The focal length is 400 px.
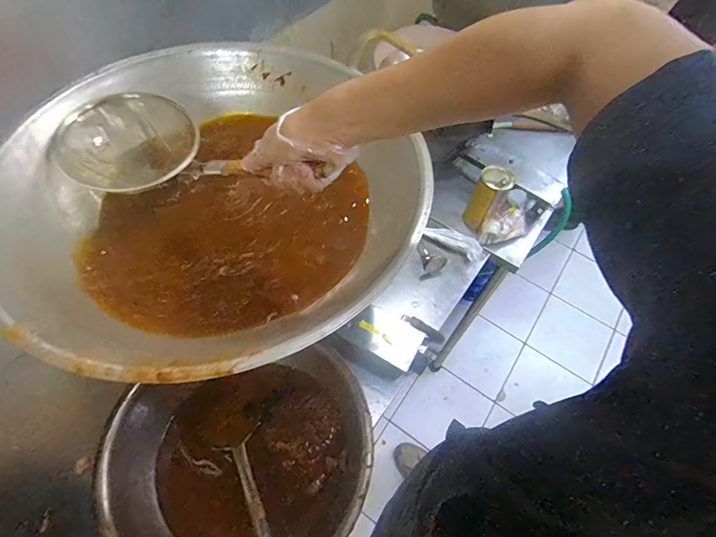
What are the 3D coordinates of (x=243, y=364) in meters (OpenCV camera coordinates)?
(-0.119, 0.100, 0.421)

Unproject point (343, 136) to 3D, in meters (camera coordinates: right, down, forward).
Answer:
(-0.016, -0.142, 0.433)

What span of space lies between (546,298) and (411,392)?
0.735 metres

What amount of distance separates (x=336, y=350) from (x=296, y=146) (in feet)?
1.454

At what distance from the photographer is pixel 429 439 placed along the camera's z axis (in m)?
1.481

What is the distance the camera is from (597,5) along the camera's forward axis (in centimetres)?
30.4

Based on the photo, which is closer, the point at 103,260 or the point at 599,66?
the point at 599,66

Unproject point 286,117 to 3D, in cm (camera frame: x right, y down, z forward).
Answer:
(-7.6, -16.1, 43.2)

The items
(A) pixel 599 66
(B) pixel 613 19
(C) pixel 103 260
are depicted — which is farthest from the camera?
(C) pixel 103 260

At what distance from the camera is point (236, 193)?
679 millimetres

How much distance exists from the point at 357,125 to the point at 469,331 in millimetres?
1390

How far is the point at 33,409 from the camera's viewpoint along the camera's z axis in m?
0.695

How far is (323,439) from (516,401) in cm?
115.4

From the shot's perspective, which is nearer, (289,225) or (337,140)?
(337,140)

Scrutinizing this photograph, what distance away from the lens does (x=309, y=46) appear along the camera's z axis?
156.4 cm

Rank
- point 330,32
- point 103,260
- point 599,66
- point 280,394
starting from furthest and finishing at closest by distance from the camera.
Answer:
point 330,32 > point 280,394 > point 103,260 > point 599,66

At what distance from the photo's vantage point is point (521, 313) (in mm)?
1832

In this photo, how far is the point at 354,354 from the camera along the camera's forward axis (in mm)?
756

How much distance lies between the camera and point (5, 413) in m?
0.662

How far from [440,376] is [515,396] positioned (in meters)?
0.301

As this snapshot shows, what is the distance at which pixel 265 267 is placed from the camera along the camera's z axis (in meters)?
0.623

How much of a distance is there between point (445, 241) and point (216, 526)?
67.2 centimetres

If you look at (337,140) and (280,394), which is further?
(280,394)
